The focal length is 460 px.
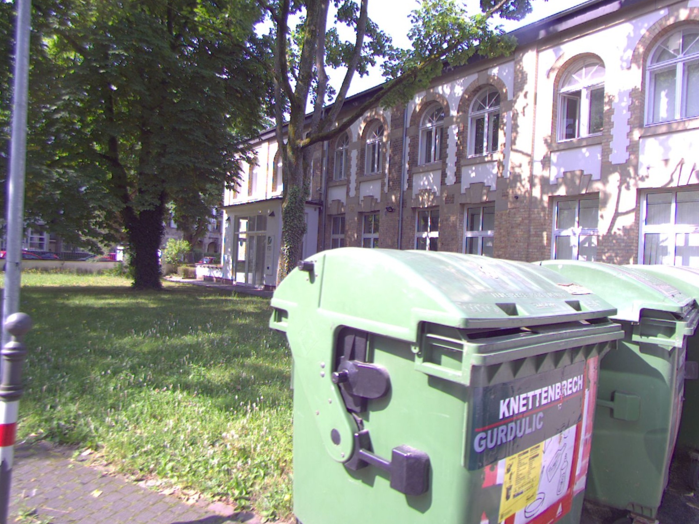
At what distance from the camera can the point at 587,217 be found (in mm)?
12343

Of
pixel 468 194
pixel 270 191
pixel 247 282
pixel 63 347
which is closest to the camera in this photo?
pixel 63 347

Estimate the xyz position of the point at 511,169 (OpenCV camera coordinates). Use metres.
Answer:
(4.81, -2.65, 13.67)

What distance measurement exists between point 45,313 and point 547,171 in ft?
41.8

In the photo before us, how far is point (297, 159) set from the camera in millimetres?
12971

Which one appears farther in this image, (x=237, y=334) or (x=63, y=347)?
(x=237, y=334)

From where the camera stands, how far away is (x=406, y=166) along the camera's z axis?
1700cm

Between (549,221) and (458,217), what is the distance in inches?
123

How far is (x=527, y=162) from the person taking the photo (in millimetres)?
13254

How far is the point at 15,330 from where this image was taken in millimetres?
8344

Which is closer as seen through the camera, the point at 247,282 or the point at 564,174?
the point at 564,174

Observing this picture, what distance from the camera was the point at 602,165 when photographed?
11724mm

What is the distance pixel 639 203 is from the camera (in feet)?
36.1

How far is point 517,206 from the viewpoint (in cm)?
1343

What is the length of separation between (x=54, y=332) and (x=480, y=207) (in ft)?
38.3

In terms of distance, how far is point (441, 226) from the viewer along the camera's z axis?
731 inches

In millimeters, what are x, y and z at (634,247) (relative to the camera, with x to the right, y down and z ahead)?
(6813, -338, 11063)

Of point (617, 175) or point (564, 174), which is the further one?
point (564, 174)

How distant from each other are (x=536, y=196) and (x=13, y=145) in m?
14.4

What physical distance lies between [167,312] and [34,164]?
6253mm

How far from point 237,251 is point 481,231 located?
12.9 metres

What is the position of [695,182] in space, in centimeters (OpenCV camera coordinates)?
(758, -168, 1013)

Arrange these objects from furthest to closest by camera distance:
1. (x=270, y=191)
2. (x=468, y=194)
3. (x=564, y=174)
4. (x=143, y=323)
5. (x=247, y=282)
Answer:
(x=247, y=282) → (x=270, y=191) → (x=468, y=194) → (x=564, y=174) → (x=143, y=323)
